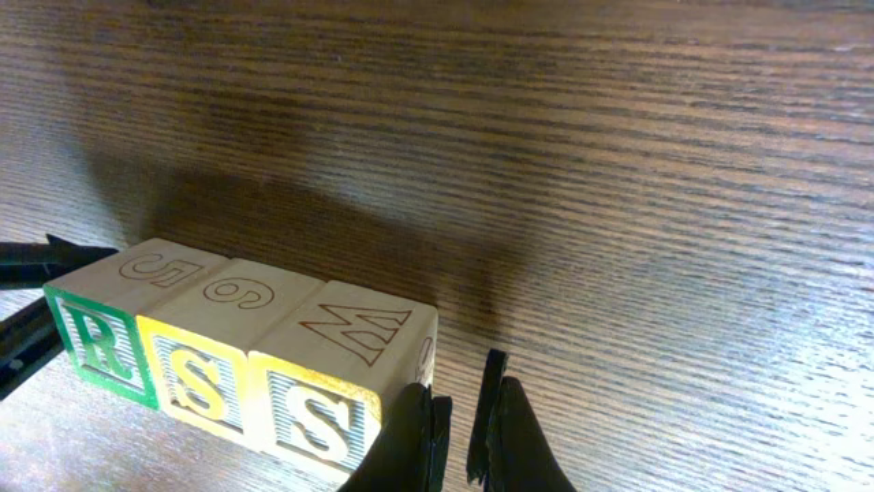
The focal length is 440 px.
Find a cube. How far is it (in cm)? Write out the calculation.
Pixel: (101, 294)
Endpoints: (85, 379), (151, 240)
Apparent span = √((151 - 85)² + (379 - 240)²) = 154 px
True span ≈ 3.9 cm
Depth = focal length · true span / apparent span = 440 · 3.9 / 154 = 11.1 cm
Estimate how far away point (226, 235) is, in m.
0.121
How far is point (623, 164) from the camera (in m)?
0.079
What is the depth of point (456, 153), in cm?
8.9
